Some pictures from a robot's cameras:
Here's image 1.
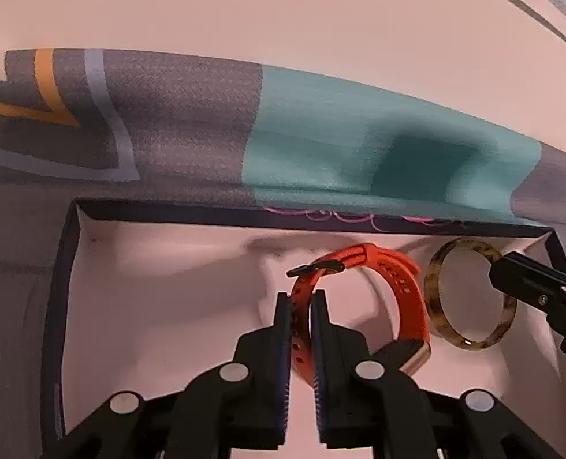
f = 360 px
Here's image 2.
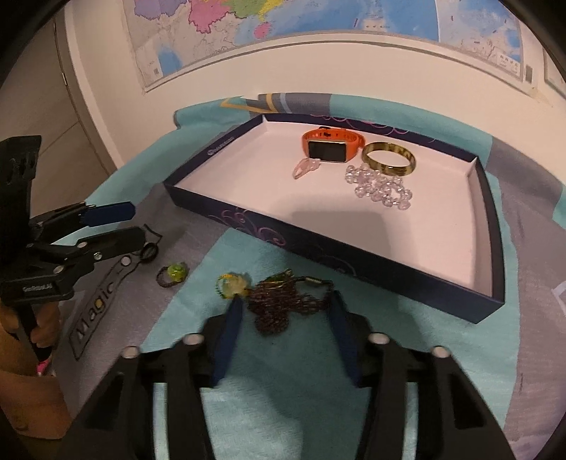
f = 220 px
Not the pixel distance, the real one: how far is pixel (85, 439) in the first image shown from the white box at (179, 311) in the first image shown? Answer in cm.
9.0
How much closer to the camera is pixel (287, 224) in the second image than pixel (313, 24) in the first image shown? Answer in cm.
3.3
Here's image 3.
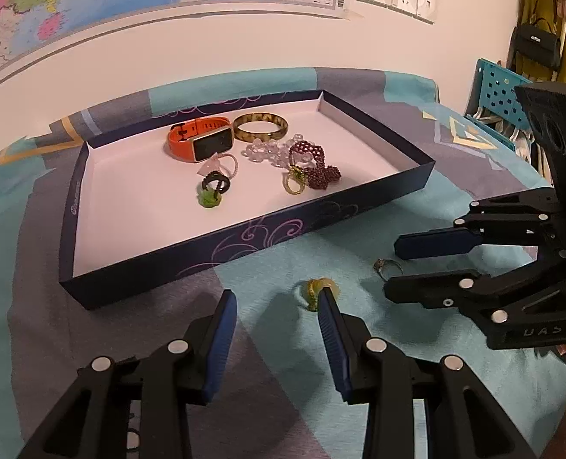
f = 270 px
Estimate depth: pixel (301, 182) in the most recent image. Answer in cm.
21.7
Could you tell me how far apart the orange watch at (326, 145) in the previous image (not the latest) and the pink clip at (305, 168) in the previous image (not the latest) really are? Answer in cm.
3.3
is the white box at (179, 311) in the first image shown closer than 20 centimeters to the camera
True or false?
true
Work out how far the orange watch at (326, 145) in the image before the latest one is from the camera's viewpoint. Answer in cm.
20.3
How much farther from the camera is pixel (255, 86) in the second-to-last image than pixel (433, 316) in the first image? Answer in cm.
17.0
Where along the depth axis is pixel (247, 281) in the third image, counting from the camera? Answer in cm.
15.4
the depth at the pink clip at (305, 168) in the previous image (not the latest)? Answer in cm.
21.0
